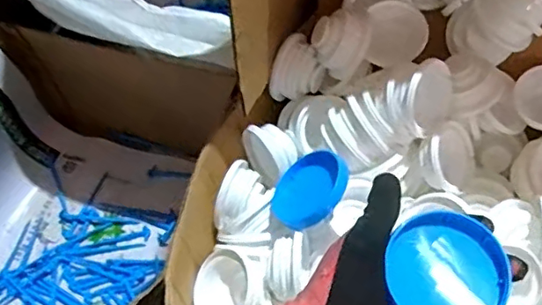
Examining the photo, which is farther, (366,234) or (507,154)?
(507,154)

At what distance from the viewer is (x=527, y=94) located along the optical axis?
58.3cm

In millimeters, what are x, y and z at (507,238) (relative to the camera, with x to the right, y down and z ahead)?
(224, 81, 509)

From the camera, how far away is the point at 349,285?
0.329 m

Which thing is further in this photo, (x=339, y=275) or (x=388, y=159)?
(x=388, y=159)

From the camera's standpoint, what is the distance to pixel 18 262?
889 millimetres

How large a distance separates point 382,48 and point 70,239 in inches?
23.49

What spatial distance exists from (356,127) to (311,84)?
0.081 metres

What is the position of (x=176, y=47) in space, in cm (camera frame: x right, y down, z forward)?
(-11.6, -13.0, 71.9)

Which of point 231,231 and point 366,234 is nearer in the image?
point 366,234

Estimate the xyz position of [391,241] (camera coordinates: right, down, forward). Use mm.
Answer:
(79, 58, 356)

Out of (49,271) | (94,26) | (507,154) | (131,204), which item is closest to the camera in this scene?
(507,154)

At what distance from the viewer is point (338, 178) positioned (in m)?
0.497

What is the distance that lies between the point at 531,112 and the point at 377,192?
1.004 feet

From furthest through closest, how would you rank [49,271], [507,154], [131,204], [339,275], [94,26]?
[131,204]
[49,271]
[94,26]
[507,154]
[339,275]

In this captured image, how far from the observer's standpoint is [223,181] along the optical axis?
0.550 metres

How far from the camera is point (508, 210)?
52.5 cm

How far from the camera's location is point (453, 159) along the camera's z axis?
592 millimetres

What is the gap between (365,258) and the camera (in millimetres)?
335

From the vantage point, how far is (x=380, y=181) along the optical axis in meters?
0.373

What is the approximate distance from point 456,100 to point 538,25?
0.369ft

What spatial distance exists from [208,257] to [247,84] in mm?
168

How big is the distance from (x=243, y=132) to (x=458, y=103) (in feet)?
0.731
